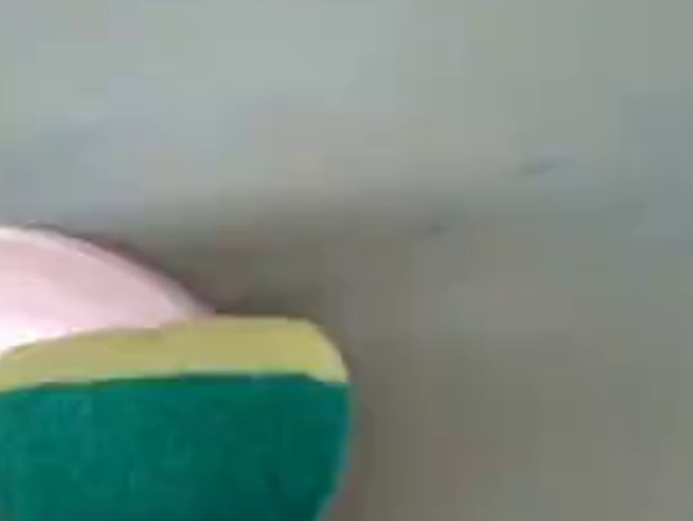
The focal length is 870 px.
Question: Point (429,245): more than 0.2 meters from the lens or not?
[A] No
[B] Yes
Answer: [B] Yes

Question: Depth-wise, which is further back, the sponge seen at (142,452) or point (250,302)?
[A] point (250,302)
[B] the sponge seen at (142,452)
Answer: [A] point (250,302)

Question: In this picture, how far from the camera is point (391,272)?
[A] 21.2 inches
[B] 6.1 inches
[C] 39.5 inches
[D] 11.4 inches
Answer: [D] 11.4 inches

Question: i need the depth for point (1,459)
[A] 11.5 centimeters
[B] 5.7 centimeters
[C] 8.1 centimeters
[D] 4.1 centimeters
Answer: [A] 11.5 centimeters

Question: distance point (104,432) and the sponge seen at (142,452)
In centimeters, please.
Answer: 0.6 centimeters.

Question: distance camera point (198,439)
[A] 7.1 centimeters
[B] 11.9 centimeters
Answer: [B] 11.9 centimeters

